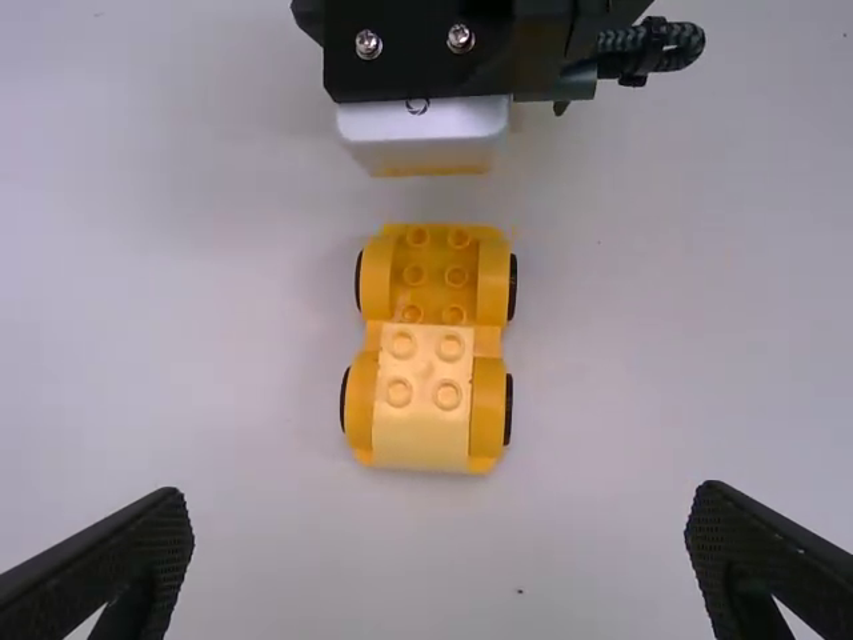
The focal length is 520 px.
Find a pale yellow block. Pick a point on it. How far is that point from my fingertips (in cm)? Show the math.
Where the fingertips would meet: pixel (440, 513), depth ≈ 9.5 cm
Pale yellow block: pixel (421, 400), depth ≈ 16.8 cm
Ahead = object depth - fingertip depth = 16.8 - 9.5 = 7.3 cm
Right of the fingertips ≈ -0.6 cm
Down from the fingertips ≈ -1.0 cm
Total distance = √(ahead² + right² + down²) = √(7.3² + (-0.6)² + (-1.0)²) = 7.4 cm
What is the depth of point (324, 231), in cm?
23.3
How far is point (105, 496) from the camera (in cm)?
20.4
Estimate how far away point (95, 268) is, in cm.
23.4
